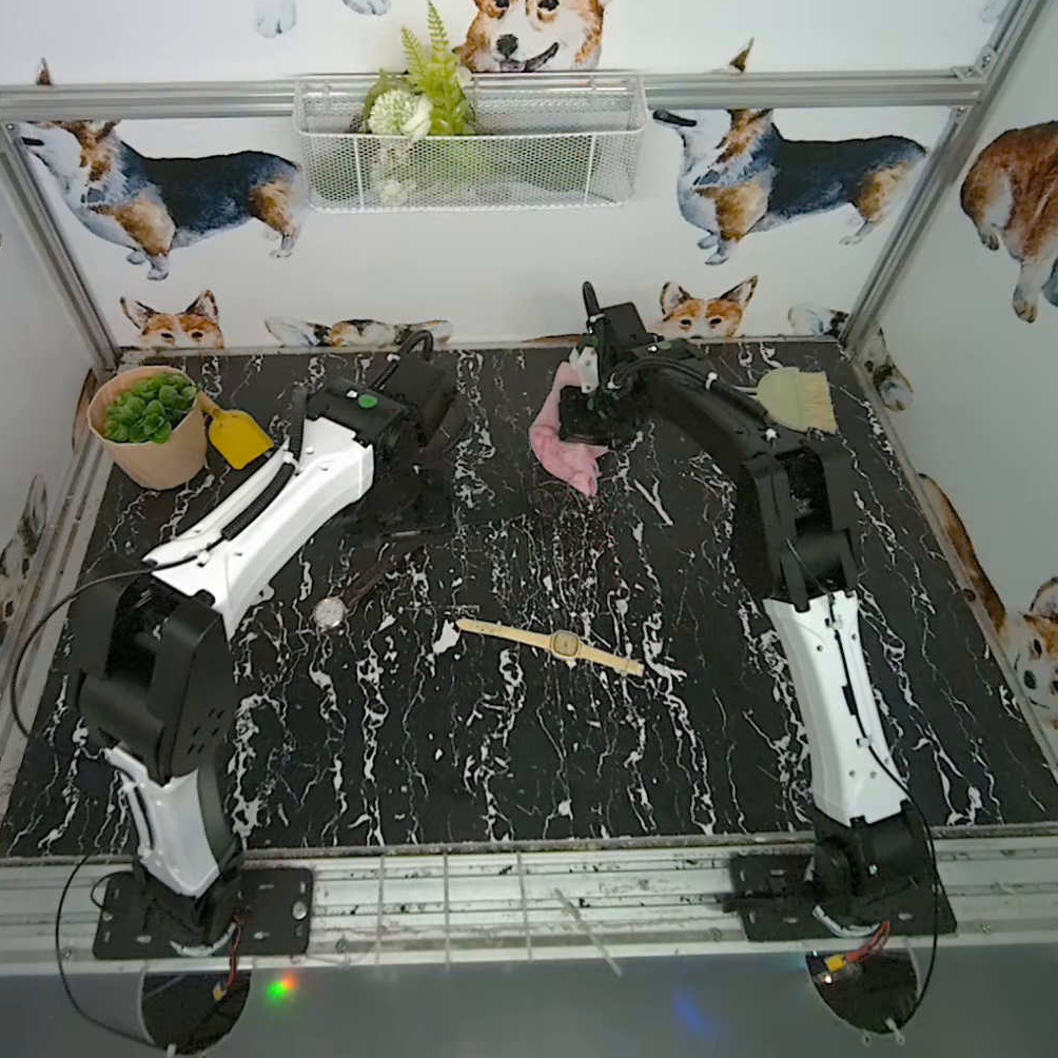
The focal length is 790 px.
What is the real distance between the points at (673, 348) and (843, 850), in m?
0.487
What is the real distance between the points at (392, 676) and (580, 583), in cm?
25.6
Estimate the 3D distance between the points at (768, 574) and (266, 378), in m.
0.803
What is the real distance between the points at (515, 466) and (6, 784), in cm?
70.2
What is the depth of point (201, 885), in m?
0.628
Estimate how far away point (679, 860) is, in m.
0.787
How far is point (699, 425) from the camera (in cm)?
74.4
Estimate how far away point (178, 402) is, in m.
0.999
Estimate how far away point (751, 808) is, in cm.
81.5
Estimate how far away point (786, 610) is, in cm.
67.4
